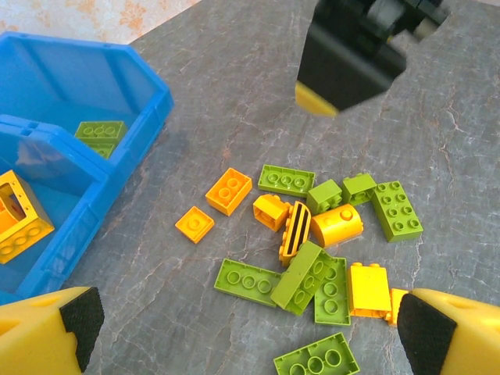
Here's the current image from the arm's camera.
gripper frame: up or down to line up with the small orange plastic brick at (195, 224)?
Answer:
It's down in the gripper's frame.
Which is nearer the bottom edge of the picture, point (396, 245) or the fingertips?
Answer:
The fingertips are nearer the bottom of the picture than point (396, 245).
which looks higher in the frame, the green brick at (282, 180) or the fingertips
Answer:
The green brick at (282, 180) is higher in the frame.
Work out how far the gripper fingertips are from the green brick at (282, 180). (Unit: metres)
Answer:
Around 0.28 metres, I'd say.
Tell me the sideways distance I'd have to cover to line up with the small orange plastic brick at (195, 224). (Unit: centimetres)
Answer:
It's 6 centimetres left.
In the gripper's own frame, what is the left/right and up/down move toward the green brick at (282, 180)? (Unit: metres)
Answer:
It's 0.04 metres right and 0.08 metres down.
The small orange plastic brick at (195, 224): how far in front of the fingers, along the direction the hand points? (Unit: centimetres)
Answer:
Something like 23 centimetres.
